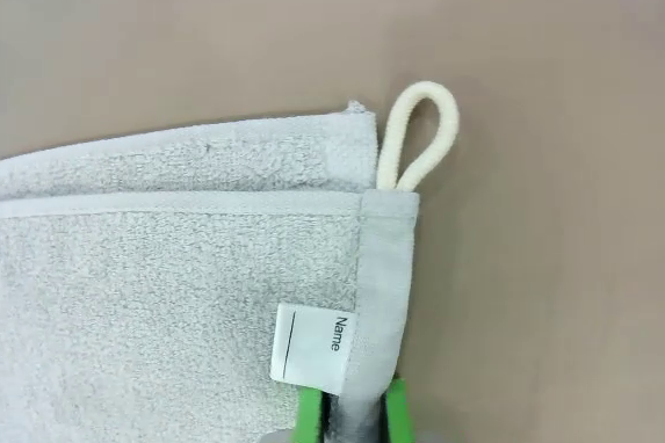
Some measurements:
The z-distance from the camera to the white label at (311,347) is 0.140 m.
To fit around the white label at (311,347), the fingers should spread 0.026 m.
